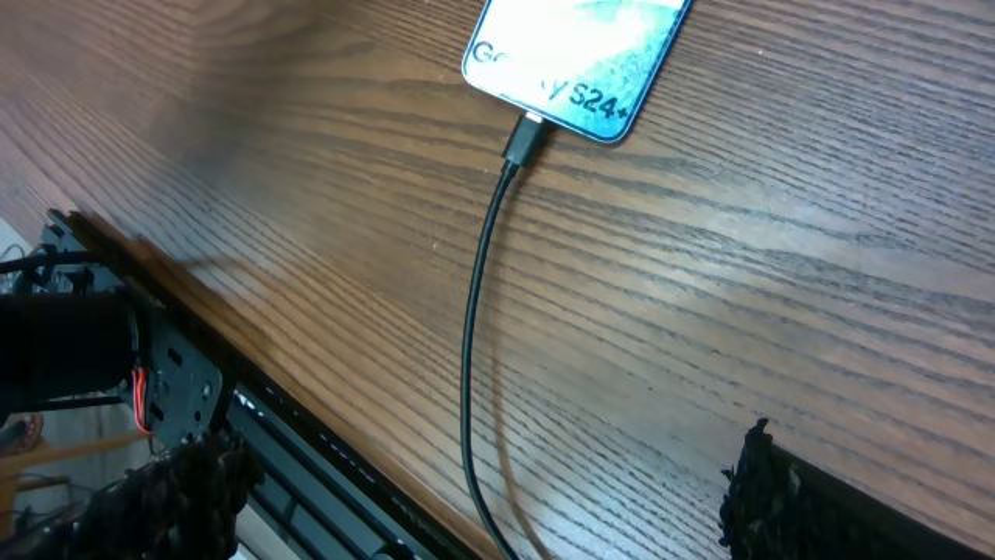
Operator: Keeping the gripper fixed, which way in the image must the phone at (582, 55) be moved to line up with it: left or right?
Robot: Left
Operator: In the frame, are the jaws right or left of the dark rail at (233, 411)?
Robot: Right
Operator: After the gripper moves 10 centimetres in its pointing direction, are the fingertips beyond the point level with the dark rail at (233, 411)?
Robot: No
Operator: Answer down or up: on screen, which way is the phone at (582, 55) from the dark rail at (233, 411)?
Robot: Up
